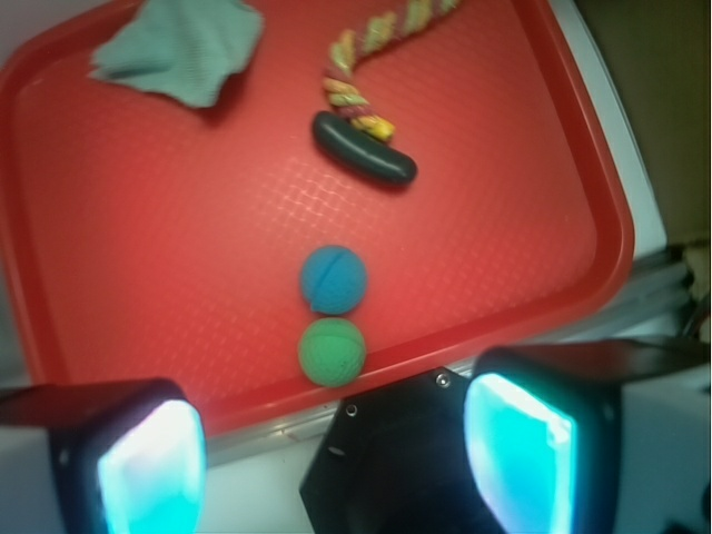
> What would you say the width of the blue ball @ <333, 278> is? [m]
Approximately 0.038 m.
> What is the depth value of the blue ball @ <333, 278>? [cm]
Approximately 20.6 cm.
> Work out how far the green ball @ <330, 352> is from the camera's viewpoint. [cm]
Approximately 20.2 cm.
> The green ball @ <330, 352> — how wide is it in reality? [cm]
Approximately 3.8 cm.
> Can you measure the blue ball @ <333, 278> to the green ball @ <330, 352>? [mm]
Approximately 41 mm.
